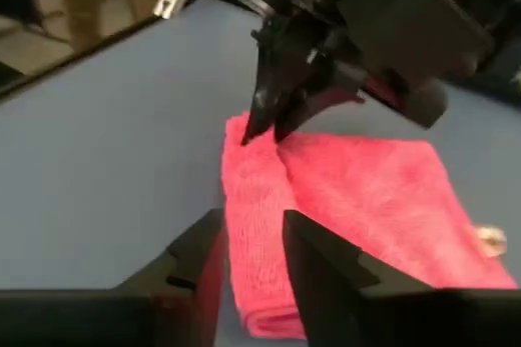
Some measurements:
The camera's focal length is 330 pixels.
Question: Which way is the towel located at 369,185 from the fingertips, left or right, and how far? In m, please. Return JSON. Positive means left.
Answer: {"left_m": -0.100}

Question: Compute the distance along the gripper's forward axis from the finger tips to the towel located at 369,185. In m, please. Return JSON.
Answer: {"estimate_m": 0.123}

